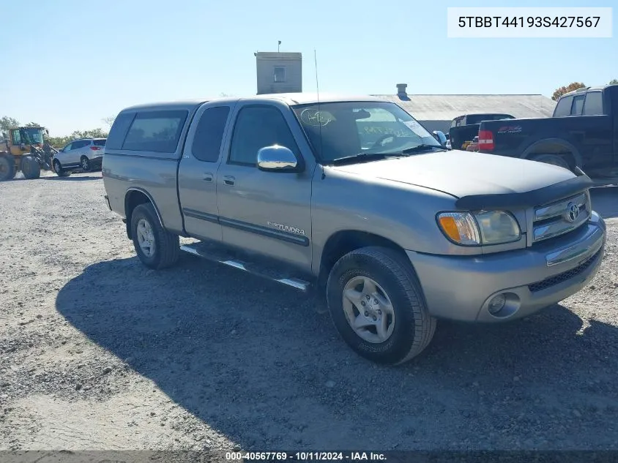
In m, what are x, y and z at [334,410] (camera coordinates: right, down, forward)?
(0.16, 1.12, 3.29)

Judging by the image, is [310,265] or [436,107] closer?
[310,265]

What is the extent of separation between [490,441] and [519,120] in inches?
287

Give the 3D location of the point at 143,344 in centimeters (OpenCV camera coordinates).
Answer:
(-137, 94, 439)

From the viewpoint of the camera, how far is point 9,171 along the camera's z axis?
2332 centimetres

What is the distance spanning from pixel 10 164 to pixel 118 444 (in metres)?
24.0

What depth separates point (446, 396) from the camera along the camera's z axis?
11.0 feet

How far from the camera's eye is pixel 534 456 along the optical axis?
273 centimetres

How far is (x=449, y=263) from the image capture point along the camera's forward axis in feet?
10.5

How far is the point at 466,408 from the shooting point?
3.21m

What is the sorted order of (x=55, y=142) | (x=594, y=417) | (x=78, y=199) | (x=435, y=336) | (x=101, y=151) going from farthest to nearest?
1. (x=55, y=142)
2. (x=101, y=151)
3. (x=78, y=199)
4. (x=435, y=336)
5. (x=594, y=417)

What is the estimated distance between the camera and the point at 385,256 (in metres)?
3.55

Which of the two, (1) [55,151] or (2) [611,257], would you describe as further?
(1) [55,151]

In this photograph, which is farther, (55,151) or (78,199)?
(55,151)

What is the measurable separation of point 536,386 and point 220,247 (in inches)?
130

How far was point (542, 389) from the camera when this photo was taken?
11.0ft

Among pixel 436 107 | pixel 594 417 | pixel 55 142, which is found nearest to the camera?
pixel 594 417

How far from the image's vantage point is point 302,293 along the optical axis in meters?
5.34

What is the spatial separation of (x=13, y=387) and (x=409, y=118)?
13.3ft

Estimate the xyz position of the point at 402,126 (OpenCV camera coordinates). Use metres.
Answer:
(0.87, -0.98, 4.94)

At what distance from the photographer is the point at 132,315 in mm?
5044

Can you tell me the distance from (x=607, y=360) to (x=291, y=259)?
242 cm

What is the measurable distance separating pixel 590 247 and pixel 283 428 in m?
2.43
